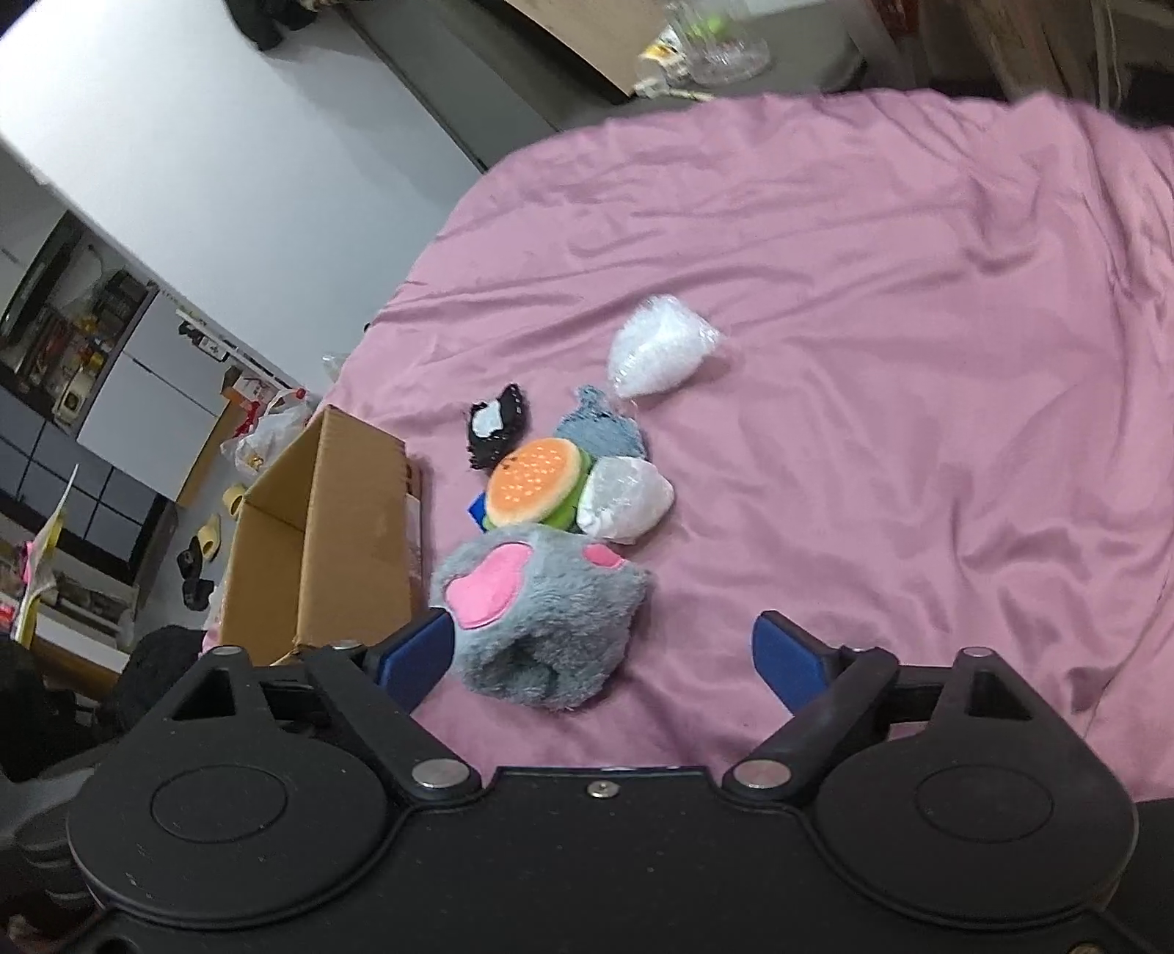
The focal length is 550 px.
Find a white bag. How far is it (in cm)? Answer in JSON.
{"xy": [661, 353], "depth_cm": 29.2}
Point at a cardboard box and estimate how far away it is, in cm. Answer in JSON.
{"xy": [331, 529], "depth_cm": 30.5}
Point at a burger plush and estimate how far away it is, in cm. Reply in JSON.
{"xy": [540, 481], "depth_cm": 27.2}
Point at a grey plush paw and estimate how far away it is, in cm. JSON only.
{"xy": [544, 617], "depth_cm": 21.1}
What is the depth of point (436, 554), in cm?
36.2
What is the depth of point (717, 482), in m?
0.270
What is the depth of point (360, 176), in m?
1.295
